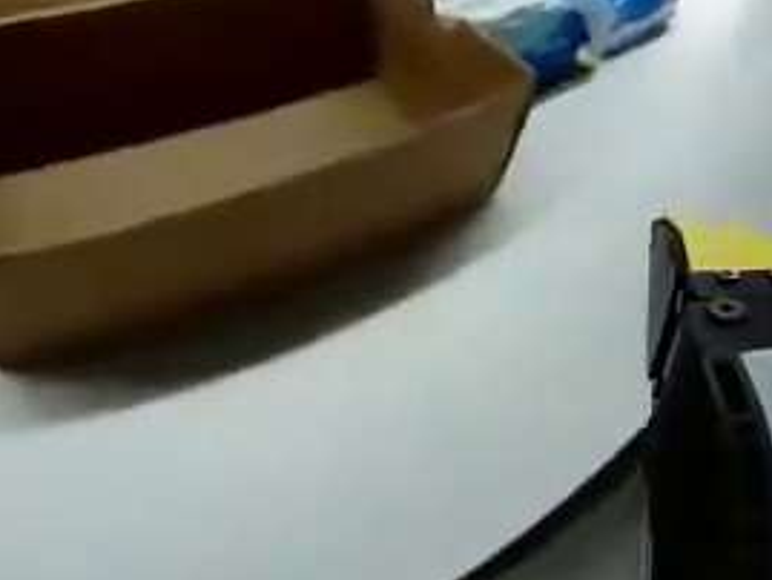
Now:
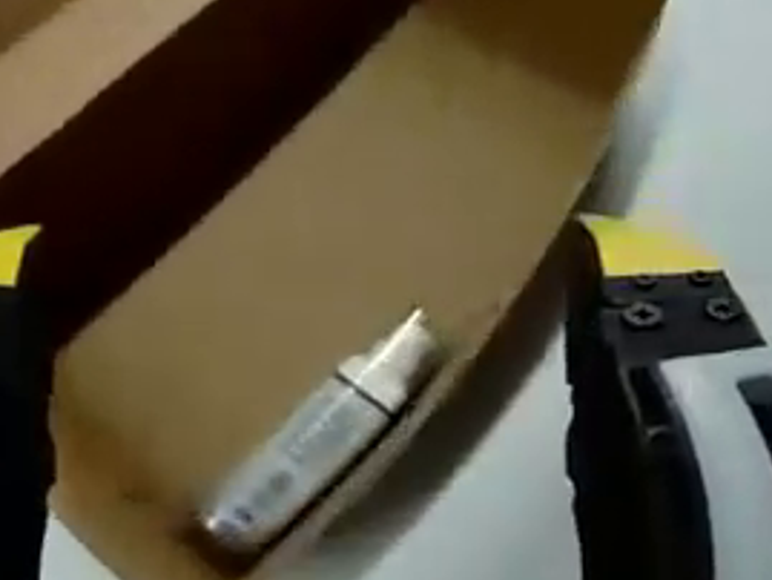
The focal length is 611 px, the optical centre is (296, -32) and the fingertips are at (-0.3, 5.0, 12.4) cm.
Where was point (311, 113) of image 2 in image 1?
[253, 116]
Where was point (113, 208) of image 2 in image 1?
[66, 105]
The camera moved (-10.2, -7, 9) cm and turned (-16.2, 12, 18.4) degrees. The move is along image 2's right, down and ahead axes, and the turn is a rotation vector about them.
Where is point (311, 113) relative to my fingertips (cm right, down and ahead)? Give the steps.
In image 1: (253, 116)
Lens distortion: small
Corrected for the turn = (253, 116) rotated by (16.2, -12, -18.4) degrees = (147, -29)
Disparity in x = 147 − 311 = -164 px
Pixels from centre = 147 − 296 = -149 px
Depth = (focal length × move right − pixels from centre × move ahead) / disparity = (611 × (-10.2) − (-149) × 9) / (-164) = (-6232.2 − (-1341)) / (-164) = -4891.2 / (-164) = 29.8 cm
Right of the camera = (x − centre x) × depth / focal length = (311 − 296) × 29.8 / 611 = 0.7 cm
Down from the camera = (y − centre y) × depth / focal length = (113 − (-32)) × 29.8 / 611 = 7.1 cm
Offset = (right, down, depth) − fingertips = (0.7, 7.1, 29.8) − (-0.3, 5.0, 12.4) = (1.0, 2.1, 17.4) cm
Is that point where the fingertips would close? no
